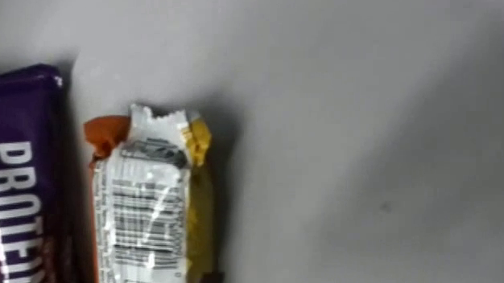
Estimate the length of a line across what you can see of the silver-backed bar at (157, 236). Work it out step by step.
Real size ≈ 4.1 cm
Edges: (95, 238), (211, 236)
Size in pixels = √((211 − 95)² + (238 − 236)²) = 116 px
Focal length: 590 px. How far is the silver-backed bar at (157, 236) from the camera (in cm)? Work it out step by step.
Depth = focal length × real size ÷ size in pixels = 590 × 4.1 ÷ 116 = 20.9 cm
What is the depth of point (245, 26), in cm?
19.8
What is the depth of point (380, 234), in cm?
22.0
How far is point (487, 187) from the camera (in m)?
0.21
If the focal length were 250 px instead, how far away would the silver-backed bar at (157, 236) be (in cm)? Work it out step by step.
Depth = focal length × real size ÷ size in pixels = 250 × 4.1 ÷ 116 = 8.8 cm
